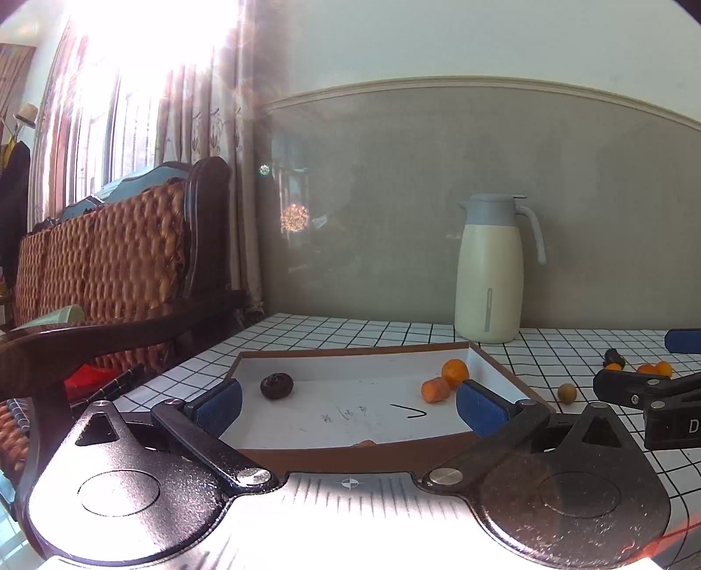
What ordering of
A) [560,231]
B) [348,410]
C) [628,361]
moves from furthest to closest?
[560,231] → [628,361] → [348,410]

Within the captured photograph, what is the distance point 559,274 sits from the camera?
2.030ft

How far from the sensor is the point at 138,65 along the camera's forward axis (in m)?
1.00

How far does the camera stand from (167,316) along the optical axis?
0.53 metres

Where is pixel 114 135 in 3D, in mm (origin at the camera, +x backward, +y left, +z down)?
(-1102, 1118, -795)

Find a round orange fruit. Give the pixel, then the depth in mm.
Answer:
(454, 371), 397 mm

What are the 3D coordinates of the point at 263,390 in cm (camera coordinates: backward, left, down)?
(-39.0, 10.8, 10.9)

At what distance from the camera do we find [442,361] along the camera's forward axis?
454 mm

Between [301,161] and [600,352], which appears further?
[301,161]

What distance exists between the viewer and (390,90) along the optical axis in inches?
25.45

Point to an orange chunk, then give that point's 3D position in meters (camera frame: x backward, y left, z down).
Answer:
[434, 390], at (-0.375, -0.100, 0.104)

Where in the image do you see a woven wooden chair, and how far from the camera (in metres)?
(122,272), 0.716 metres

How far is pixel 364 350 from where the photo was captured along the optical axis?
444 mm

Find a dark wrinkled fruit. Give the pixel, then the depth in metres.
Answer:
(277, 386), 0.390 metres

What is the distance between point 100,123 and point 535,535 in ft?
7.28

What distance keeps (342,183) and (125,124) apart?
1.21 metres

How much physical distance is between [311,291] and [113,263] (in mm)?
577

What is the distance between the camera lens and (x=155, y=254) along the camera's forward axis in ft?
2.23

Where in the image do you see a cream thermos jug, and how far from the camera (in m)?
(489,280), 0.541 m

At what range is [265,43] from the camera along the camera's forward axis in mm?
713

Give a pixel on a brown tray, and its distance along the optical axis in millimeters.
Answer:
(350, 458), 236 millimeters

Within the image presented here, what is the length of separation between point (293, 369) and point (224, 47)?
87.1cm

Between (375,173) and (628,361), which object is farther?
(375,173)
